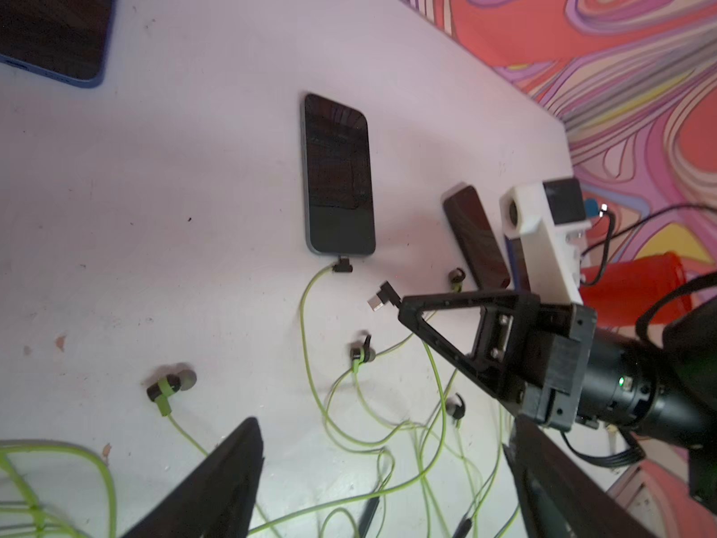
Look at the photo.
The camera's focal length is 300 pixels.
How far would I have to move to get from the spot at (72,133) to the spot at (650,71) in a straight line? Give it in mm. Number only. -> 902
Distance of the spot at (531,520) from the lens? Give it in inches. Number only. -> 3.1
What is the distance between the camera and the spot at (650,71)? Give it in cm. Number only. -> 55.8
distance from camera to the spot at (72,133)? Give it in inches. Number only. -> 7.9
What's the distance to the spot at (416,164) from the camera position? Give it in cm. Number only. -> 36.6
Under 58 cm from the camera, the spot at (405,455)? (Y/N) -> Y
